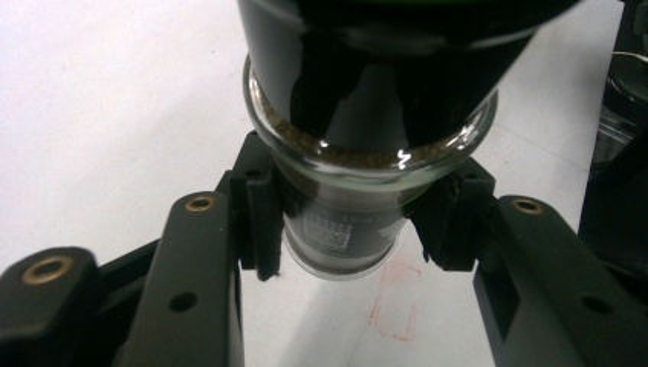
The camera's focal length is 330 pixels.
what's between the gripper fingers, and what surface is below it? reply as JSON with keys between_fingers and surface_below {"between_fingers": "glass jar", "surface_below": "white surface"}
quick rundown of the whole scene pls A two-fingered black gripper is positioned around a clear glass container with a dark top and a printed label. Below it is a white surface with faint reddish marks, and there's some dark clutter off to the right.
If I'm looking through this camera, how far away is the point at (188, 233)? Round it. Roughly 7 cm.
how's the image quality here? A bit soft and grainy
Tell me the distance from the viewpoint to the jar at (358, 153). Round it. Estimated at 7 cm.
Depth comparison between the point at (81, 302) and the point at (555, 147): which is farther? The point at (555, 147) lies farther out.
